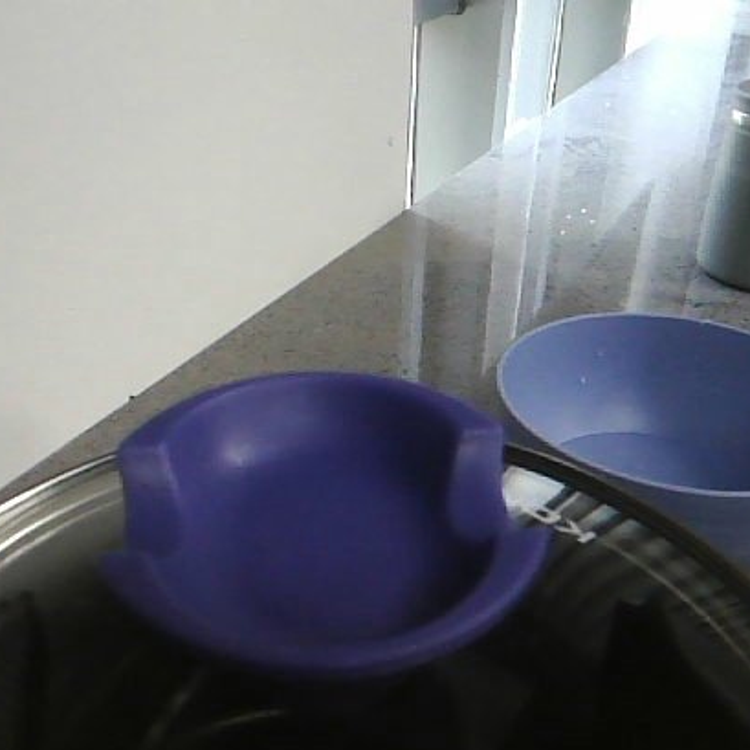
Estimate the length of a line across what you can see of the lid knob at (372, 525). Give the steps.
True span ≈ 5.2 cm
Opposite edges: (125, 525), (518, 525)
Span in pixels = 518 - 125 = 393 px
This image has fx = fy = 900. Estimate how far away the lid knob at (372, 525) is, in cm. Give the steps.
Distance from the camera = focal length * true span / span in pixels = 900 * 5.2 / 393 = 11.9 cm
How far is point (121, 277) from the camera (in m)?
0.469
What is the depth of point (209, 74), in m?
0.486
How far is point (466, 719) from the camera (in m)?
0.172
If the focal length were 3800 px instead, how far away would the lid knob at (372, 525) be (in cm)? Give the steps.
Distance from the camera = focal length * true span / span in pixels = 3800 * 5.2 / 393 = 50.3 cm
